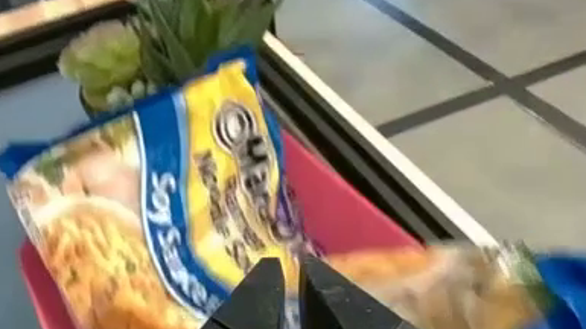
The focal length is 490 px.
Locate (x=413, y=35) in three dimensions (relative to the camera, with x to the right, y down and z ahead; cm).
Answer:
(49.0, -52.6, 214.8)

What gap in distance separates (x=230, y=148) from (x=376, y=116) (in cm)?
157.1

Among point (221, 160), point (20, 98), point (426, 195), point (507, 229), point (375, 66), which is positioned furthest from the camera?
point (375, 66)

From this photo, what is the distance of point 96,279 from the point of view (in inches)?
7.53

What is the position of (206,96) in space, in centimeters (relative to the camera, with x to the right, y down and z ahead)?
(-3.8, -2.9, 21.5)

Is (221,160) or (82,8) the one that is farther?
(82,8)

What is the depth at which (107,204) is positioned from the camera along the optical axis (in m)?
0.199

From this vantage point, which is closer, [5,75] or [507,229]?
[5,75]

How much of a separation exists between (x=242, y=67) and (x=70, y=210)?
0.095 metres

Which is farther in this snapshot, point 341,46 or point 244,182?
point 341,46

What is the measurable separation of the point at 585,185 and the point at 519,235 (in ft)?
0.897

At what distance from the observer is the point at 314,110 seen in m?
0.330

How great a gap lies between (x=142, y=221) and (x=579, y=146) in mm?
1617

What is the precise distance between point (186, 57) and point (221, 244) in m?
0.102

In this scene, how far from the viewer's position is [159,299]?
197 mm

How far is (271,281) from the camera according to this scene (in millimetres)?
91

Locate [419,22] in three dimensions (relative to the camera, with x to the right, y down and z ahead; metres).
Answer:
(0.532, -0.602, 2.224)

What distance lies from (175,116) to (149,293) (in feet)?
0.244

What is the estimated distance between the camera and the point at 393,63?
1.999m

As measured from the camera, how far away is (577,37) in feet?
6.564

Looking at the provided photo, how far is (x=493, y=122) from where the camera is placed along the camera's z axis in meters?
1.667

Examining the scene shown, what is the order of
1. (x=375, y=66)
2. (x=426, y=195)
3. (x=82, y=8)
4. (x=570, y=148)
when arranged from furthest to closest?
(x=375, y=66), (x=570, y=148), (x=82, y=8), (x=426, y=195)

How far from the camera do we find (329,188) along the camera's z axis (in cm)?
21.3
